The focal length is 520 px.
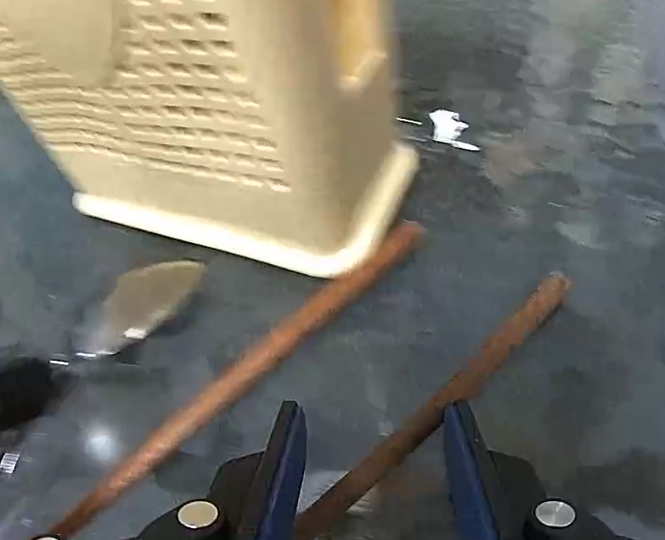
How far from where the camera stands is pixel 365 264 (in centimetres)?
16.0

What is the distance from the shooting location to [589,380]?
0.131 m

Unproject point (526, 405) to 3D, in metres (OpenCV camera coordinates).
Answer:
(0.052, 0.037, 0.131)

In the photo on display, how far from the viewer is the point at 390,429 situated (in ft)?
0.445

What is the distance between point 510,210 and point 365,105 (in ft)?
0.217

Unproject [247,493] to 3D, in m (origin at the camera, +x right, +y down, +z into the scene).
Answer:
(-0.016, 0.040, 0.087)

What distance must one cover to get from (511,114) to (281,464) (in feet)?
0.546

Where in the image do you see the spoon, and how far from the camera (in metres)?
(152, 302), 0.176 metres

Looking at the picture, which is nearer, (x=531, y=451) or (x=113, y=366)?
(x=531, y=451)

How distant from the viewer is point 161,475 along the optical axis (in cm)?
14.0

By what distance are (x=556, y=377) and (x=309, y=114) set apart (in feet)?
0.315

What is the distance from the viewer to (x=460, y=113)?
0.203 meters

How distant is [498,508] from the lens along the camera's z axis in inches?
3.10

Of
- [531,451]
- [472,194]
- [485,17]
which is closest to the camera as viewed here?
[531,451]

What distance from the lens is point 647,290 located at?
14.3 cm

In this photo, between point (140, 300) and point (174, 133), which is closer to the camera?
point (174, 133)

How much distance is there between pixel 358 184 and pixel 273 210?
26mm

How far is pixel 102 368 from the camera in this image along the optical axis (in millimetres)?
164
